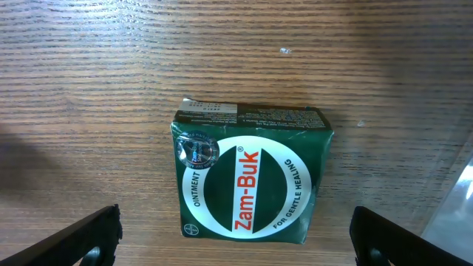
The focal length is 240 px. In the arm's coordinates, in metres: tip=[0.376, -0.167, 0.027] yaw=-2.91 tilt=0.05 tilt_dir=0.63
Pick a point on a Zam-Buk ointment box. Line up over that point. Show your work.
Zam-Buk ointment box: at (251, 177)
Where the gripper would land: (236, 199)
Gap right in the image ≈ 0.006 m
Gap up in the image ≈ 0.012 m
Image right, in the arm's axes = (cos(yaw), sin(yaw)) = (cos(-2.91), sin(-2.91)) = (-0.973, -0.230)
Image up, in the arm's axes = (-sin(yaw), cos(yaw)) = (0.230, -0.973)
Move = gap right × image right + gap up × image up = 0.006 × (-0.973, -0.230) + 0.012 × (0.230, -0.973) = (-0.003, -0.013) m
New position = tip + move = (0.376, -0.167) + (-0.003, -0.013) = (0.373, -0.180) m
Length of the move = √((-0.003)² + (-0.013)²) = 0.013 m
Lined up to begin with (within 0.02 m)? 0.013 < 0.02, so yes
